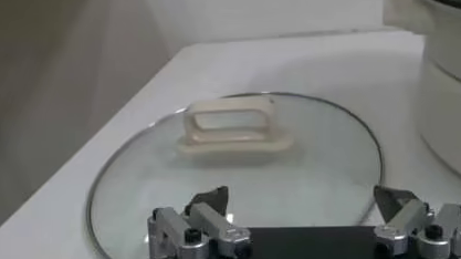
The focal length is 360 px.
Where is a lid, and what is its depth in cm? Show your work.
Position in the image: (278, 145)
Endpoints: (86, 212), (375, 138)
Size in pixels = √((375 − 86)² + (212 − 138)²) = 298 px
True size ≈ 28.5 cm
Depth = focal length × true size ÷ size in pixels = 360 × 28.5 ÷ 298 = 34.4 cm
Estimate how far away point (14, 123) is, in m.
0.876
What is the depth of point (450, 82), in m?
0.287
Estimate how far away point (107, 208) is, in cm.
32.9
